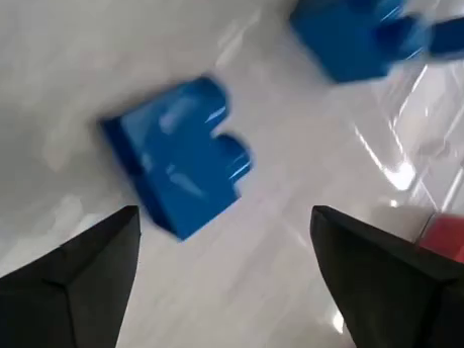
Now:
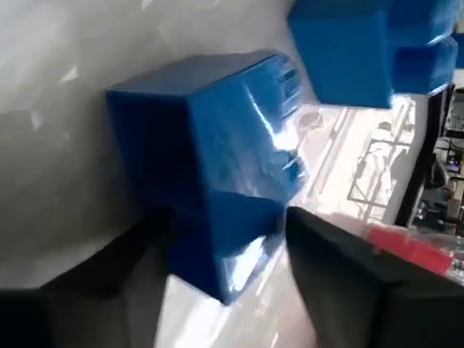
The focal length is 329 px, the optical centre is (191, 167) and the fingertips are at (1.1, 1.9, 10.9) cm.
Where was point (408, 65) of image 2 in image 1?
[385, 40]
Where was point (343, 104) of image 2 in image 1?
[354, 79]
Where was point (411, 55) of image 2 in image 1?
[386, 32]
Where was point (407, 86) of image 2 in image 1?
[389, 56]
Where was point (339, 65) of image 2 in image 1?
[336, 48]
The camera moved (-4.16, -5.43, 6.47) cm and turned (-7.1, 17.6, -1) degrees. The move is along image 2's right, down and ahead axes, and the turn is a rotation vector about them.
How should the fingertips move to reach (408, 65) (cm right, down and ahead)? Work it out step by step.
Same point in image 1: (385, 40)
Lens distortion: small
With the camera's turn undone = (385, 40) rotated by (7.1, -17.6, 1) degrees = (275, 12)
Parallax in x = 275 - 408 = -133 px
Pixels from centre = 275 - 191 = 84 px
Depth = (focal length * move right - pixels from centre * move ahead) / parallax = (329 * (-4.16) - 84 * 6.47) / (-133) = (-1368.64 - 543.48) / (-133) = -1912.12 / (-133) = 14.4 cm
Right of the camera ~ 9.7 cm
Down from the camera ~ -4.5 cm
Offset = (right, down, depth) - fingertips = (9.7, -4.5, 14.4) - (1.1, 1.9, 10.9) = (8.6, -6.4, 3.5) cm
Between the fingers? no
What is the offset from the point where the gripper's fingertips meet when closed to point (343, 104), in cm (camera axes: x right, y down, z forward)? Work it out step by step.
Same point in image 1: (354, 79)
Lens distortion: small
With the camera's turn undone = (354, 79) rotated by (7.1, -17.6, 1) degrees = (247, 46)
Parallax in x = 247 - 343 = -96 px
Pixels from centre = 247 - 191 = 56 px
Depth = (focal length * move right - pixels from centre * move ahead) / parallax = (329 * (-4.16) - 56 * 6.47) / (-96) = (-1368.64 - 362.32) / (-96) = -1730.96 / (-96) = 18.0 cm
Right of the camera = (x - centre x) * depth / focal length = (343 - 191) * 18.0 / 329 = 8.3 cm
Down from the camera = (y - centre y) * depth / focal length = (104 - 167) * 18.0 / 329 = -3.4 cm
Offset = (right, down, depth) - fingertips = (8.3, -3.4, 18.0) - (1.1, 1.9, 10.9) = (7.2, -5.3, 7.1) cm
Between the fingers? no
